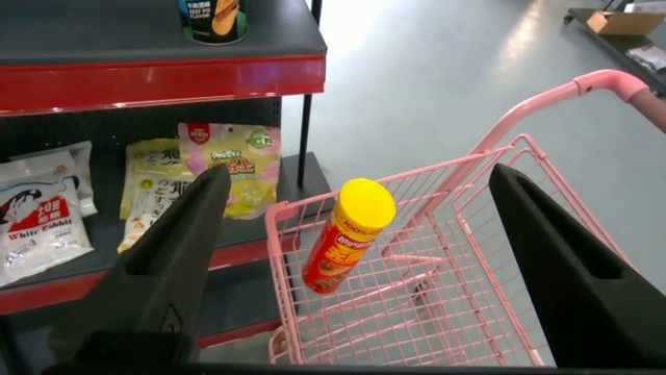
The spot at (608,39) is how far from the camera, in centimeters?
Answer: Approximately 240.9 centimeters
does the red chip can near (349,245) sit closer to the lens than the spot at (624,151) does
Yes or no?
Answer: Yes
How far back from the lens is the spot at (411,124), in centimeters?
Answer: Approximately 172.5 centimeters
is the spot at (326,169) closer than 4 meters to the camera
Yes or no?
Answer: Yes
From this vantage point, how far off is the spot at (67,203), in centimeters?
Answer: Approximately 61.4 centimeters
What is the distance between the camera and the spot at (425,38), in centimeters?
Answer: Approximately 220.8 centimeters
